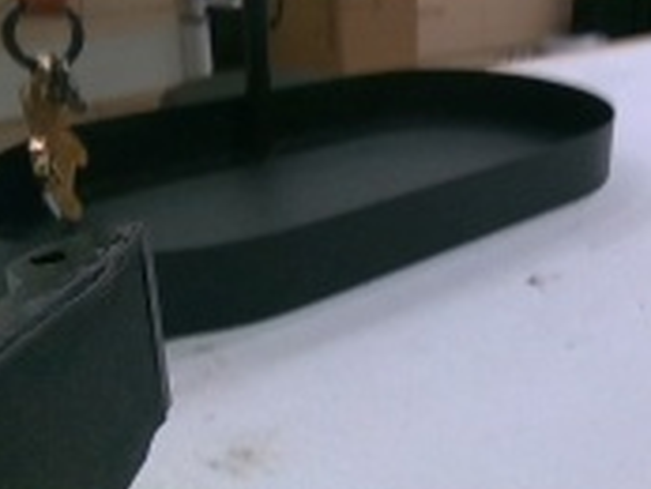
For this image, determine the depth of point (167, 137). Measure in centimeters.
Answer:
39.7 centimeters
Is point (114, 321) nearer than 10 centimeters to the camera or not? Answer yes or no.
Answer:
yes
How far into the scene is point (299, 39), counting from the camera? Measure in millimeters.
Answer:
2415 millimeters
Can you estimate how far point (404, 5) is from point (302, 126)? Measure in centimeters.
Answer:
204.1 centimeters
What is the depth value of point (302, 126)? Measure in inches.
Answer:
17.3 inches
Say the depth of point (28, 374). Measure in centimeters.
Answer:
7.0 centimeters
